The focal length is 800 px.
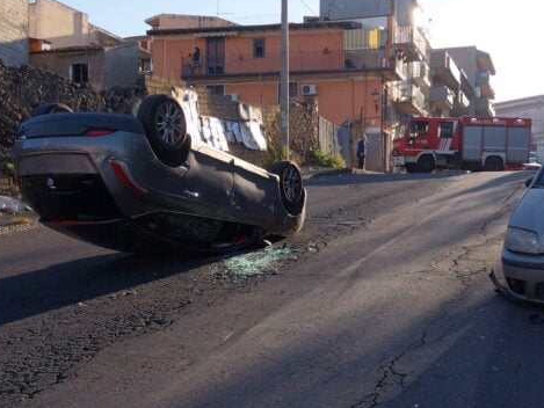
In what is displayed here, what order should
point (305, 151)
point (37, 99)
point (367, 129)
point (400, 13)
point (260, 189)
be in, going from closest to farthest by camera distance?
1. point (260, 189)
2. point (37, 99)
3. point (305, 151)
4. point (367, 129)
5. point (400, 13)

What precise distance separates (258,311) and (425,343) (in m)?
1.77

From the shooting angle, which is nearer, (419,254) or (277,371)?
(277,371)

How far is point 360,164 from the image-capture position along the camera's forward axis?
3705 cm

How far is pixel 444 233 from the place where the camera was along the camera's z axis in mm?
10889

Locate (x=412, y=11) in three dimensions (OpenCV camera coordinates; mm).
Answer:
(10835, -14884, 61483)

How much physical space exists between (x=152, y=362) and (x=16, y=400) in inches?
39.7

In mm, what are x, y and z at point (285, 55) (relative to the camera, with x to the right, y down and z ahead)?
(459, -4799, 25856)

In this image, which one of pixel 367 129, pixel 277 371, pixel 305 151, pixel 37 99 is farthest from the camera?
pixel 367 129

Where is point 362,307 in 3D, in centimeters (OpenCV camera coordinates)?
(80, 92, 700)

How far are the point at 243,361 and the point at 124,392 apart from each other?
35.7 inches

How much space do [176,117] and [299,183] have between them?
3.11m

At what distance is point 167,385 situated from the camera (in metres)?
5.24

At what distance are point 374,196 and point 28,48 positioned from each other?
2726 centimetres

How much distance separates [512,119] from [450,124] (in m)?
3.17

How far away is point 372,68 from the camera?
49.1 meters

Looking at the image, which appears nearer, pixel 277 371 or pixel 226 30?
pixel 277 371

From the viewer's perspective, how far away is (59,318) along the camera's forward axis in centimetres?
714

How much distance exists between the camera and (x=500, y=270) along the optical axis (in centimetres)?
816

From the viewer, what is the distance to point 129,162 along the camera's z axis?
792 cm

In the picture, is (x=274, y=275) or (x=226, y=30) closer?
(x=274, y=275)

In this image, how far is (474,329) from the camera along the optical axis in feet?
20.1

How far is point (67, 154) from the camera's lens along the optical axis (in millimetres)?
7817
